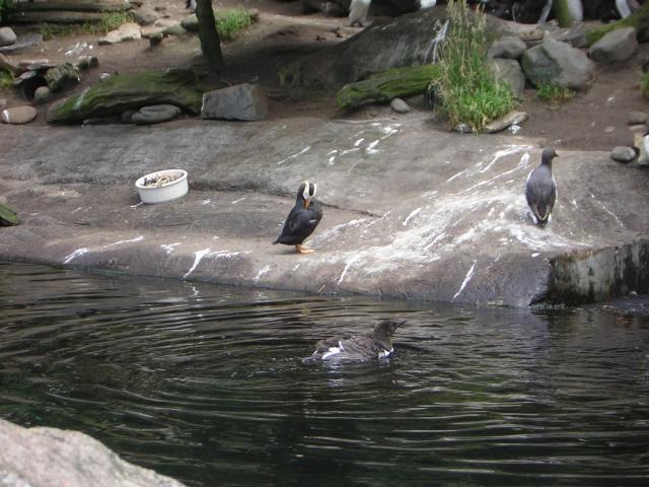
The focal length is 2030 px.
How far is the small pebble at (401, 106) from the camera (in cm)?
1105.0
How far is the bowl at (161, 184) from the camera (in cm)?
990.0
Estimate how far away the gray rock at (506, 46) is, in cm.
1320.0
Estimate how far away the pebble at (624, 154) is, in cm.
1040.0
